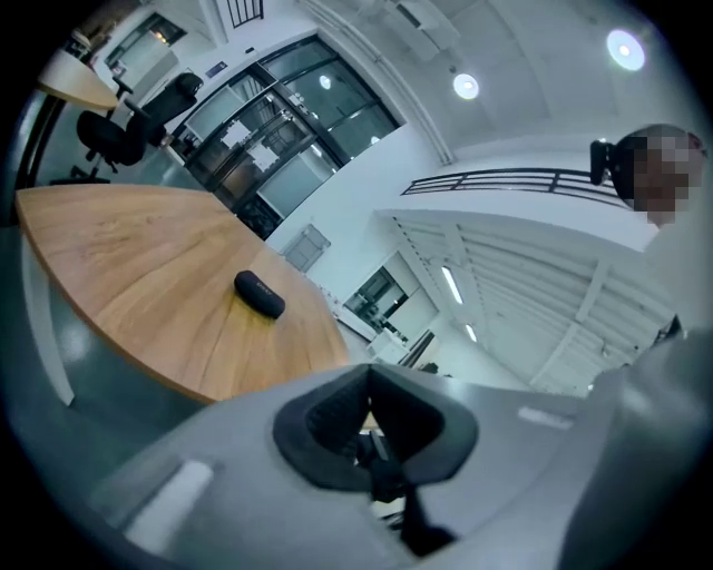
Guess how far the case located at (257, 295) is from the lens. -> 15.7 inches, roughly.
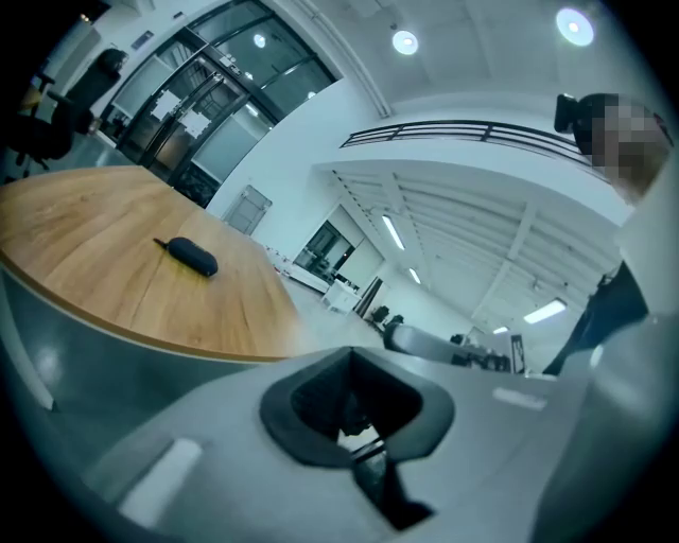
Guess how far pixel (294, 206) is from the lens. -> 126.9 inches, roughly.
